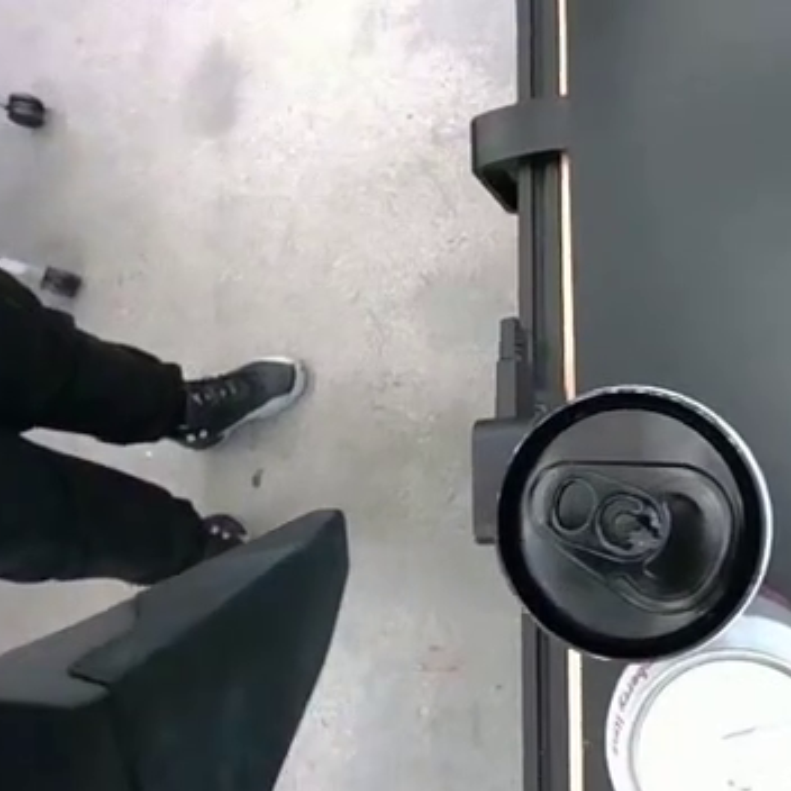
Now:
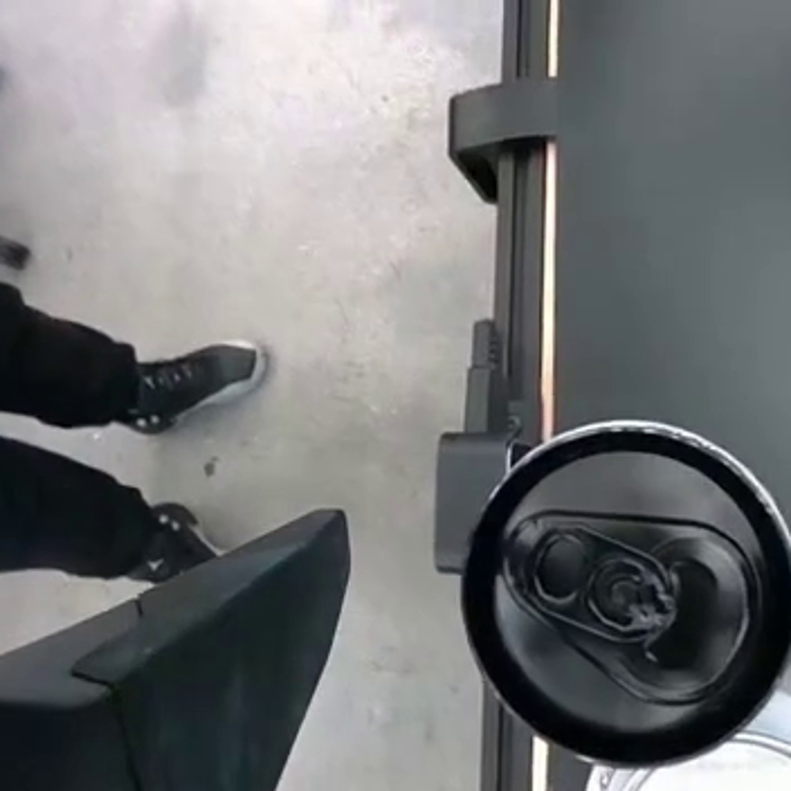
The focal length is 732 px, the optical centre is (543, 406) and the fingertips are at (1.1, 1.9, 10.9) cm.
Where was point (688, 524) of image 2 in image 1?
[676, 466]
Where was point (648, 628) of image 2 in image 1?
[645, 550]
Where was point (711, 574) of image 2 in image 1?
[696, 506]
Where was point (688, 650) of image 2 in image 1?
[683, 570]
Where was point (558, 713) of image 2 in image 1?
[577, 626]
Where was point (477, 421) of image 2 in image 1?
[506, 407]
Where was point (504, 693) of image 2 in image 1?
[534, 612]
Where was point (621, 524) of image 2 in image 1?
[621, 469]
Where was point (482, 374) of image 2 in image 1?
[508, 365]
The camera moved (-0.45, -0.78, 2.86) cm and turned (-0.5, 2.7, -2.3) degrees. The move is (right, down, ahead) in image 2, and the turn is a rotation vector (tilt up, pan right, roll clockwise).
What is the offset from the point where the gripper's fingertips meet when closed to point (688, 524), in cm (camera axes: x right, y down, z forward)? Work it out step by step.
In image 1: (676, 466)
Lens distortion: small
With the camera's turn undone = (676, 466) rotated by (0.5, -2.7, 2.3) degrees = (638, 464)
Shift in y = 464 - 524 = -60 px
Pixels from centre = 464 - 406 = 58 px
Depth = (focal length · move down - pixels from centre · move ahead) / shift = (732 · (-0.78) - 58 · 2.86) / (-60) = (-570.96 - 165.88) / (-60) = -736.84 / (-60) = 12.3 cm
Right of the camera = (x - centre x) · depth / focal length = (688 - 543) · 12.3 / 732 = 2.4 cm
Down from the camera = (y - centre y) · depth / focal length = (524 - 406) · 12.3 / 732 = 2.0 cm
Offset = (right, down, depth) - fingertips = (2.4, 2.0, 12.3) - (1.1, 1.9, 10.9) = (1.3, 0.1, 1.4) cm
Between the fingers? maybe
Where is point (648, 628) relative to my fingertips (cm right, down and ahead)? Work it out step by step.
In image 1: (645, 550)
Lens distortion: small
With the camera's turn undone = (645, 550) rotated by (0.5, -2.7, 2.3) degrees = (604, 546)
Shift in y = 546 - 628 = -82 px
Pixels from centre = 546 - 406 = 140 px
Depth = (focal length · move down - pixels from centre · move ahead) / shift = (732 · (-0.78) - 140 · 2.86) / (-82) = (-570.96 - 400.4) / (-82) = -971.36 / (-82) = 11.8 cm
Right of the camera = (x - centre x) · depth / focal length = (648 - 543) · 11.8 / 732 = 1.7 cm
Down from the camera = (y - centre y) · depth / focal length = (628 - 406) · 11.8 / 732 = 3.6 cm
Offset = (right, down, depth) - fingertips = (1.7, 3.6, 11.8) - (1.1, 1.9, 10.9) = (0.6, 1.7, 0.9) cm
Between the fingers? no
